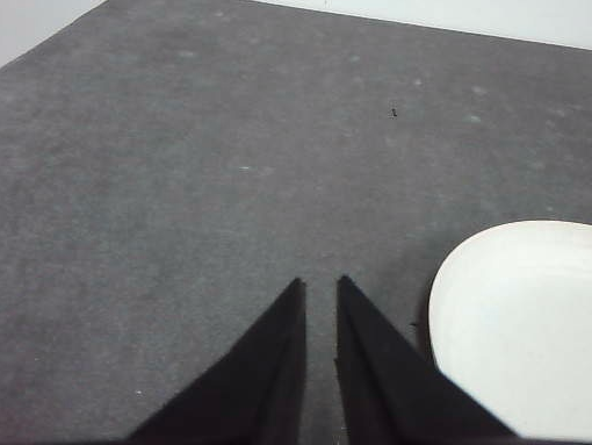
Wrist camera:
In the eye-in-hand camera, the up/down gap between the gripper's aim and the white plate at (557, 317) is 10.9 centimeters down.
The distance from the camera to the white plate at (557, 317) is 29.1 centimeters.
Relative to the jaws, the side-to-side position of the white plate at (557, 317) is 12.8 centimeters right.
